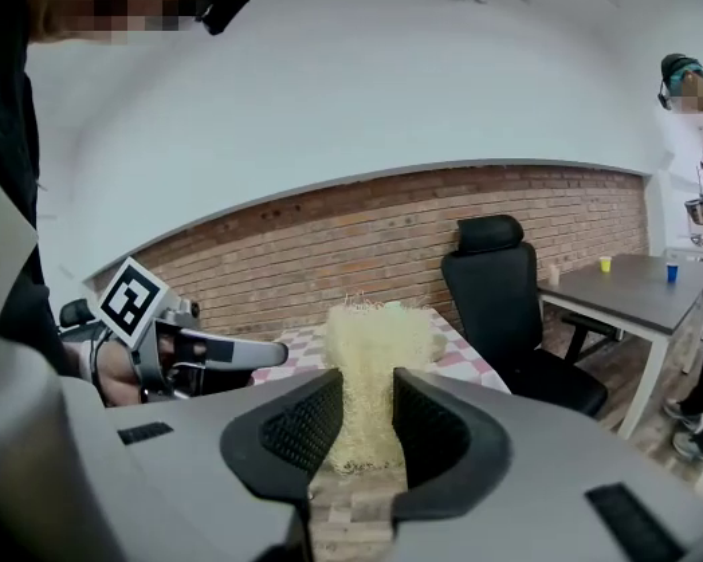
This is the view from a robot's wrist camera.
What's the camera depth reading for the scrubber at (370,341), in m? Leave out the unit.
0.111

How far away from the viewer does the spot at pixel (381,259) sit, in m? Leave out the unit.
1.025

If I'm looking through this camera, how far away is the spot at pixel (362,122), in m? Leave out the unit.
0.809

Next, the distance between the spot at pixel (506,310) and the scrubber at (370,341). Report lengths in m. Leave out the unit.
1.004

